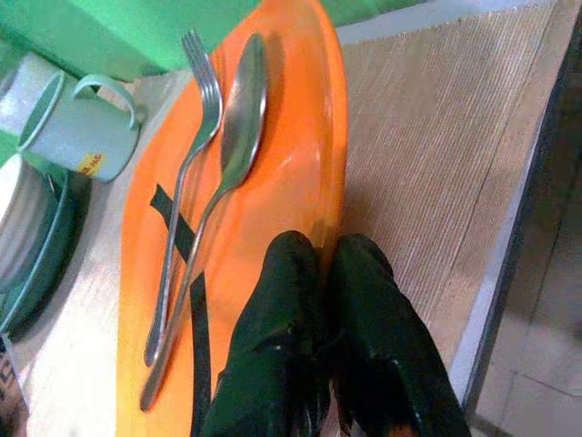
depth reading for pixel column 144, row 290 (centimetres): 21.5
depth reading for pixel column 330, row 400 (centimetres): 7.0
depth reading for pixel column 398, row 145 (centimetres): 16.1
